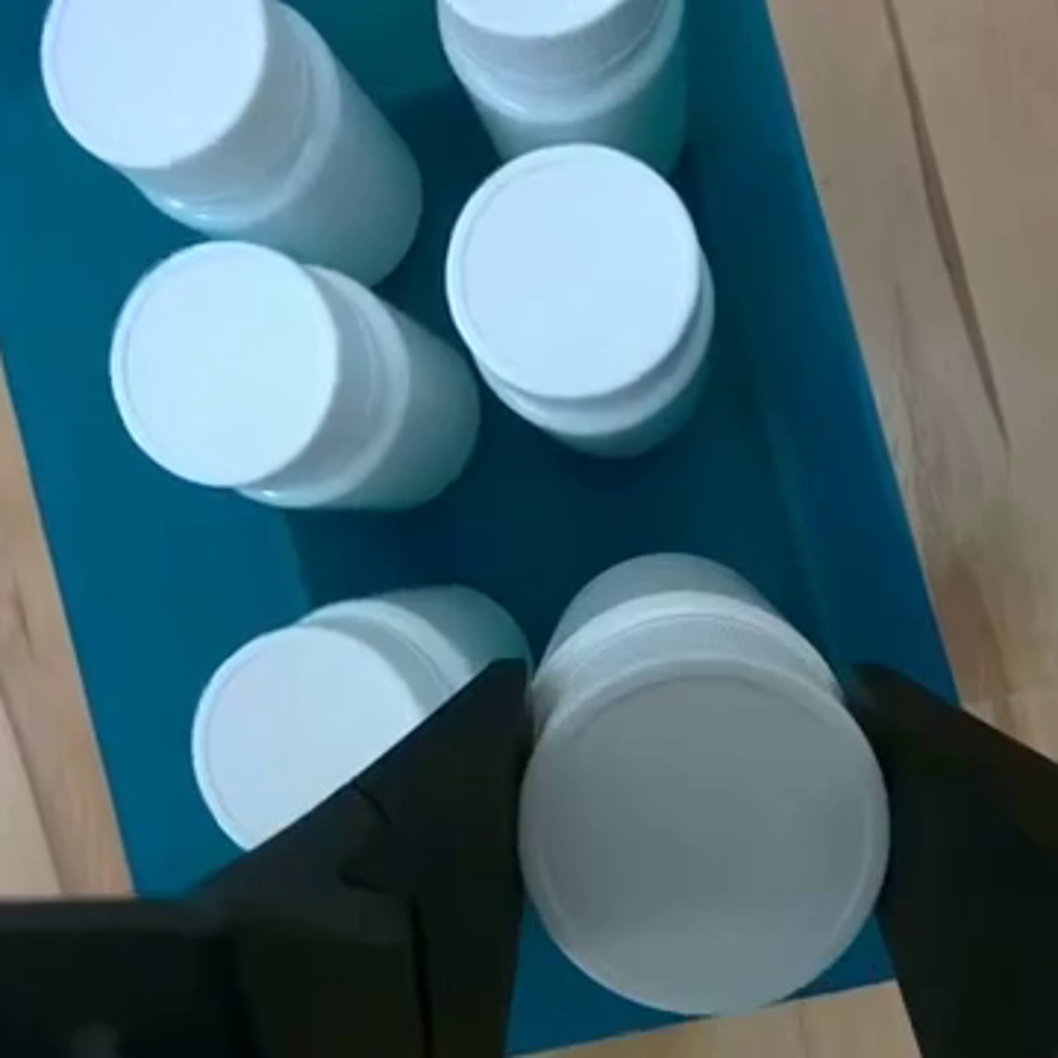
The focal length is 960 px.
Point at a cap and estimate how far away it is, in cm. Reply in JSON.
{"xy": [577, 263], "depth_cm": 13.0}
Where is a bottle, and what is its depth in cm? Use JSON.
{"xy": [204, 92], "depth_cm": 13.6}
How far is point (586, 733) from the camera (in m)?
0.09
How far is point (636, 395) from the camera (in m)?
0.14
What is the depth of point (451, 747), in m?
0.08
